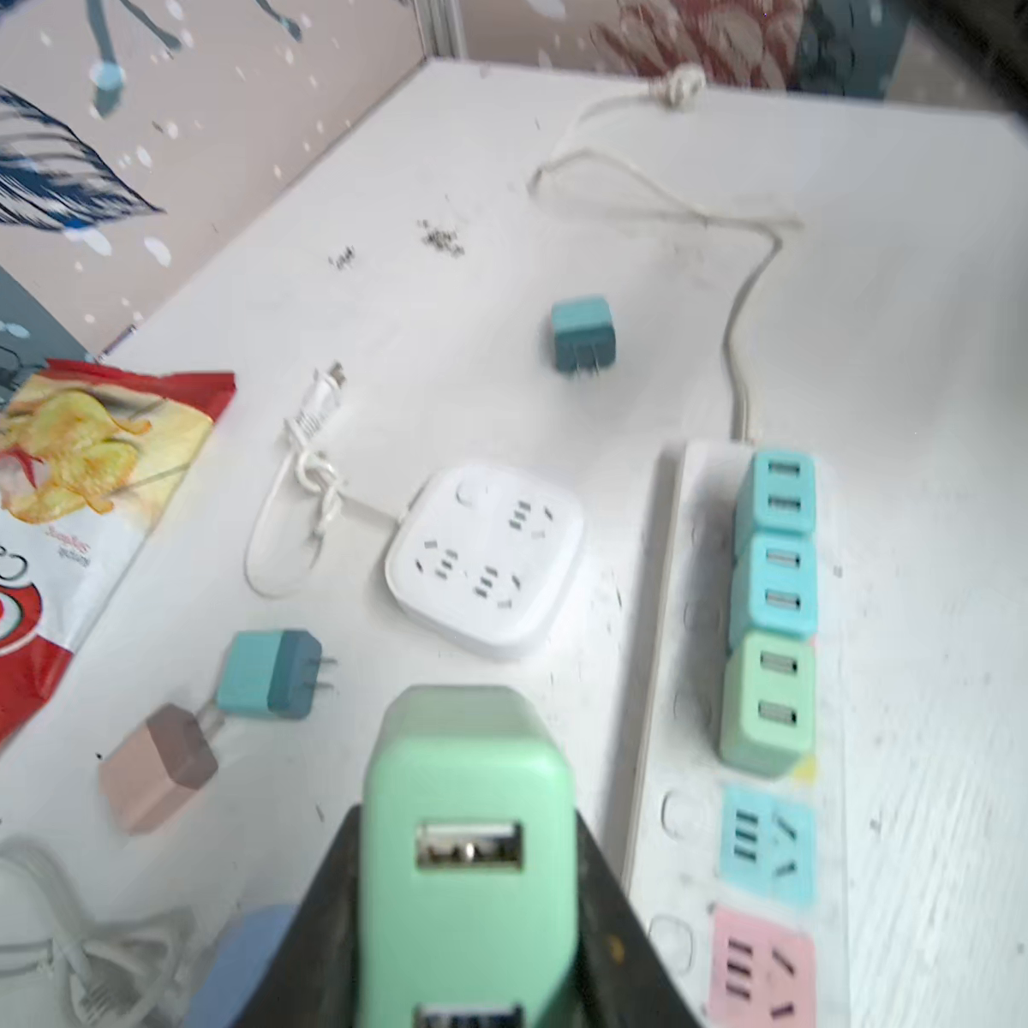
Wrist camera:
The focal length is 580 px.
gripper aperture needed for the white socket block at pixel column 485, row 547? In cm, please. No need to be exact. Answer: about 10 cm
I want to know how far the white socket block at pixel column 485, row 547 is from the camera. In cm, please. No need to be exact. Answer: about 32 cm
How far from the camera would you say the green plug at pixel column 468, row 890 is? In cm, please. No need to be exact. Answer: about 7 cm
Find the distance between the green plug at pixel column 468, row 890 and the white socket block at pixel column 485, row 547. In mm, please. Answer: about 254 mm
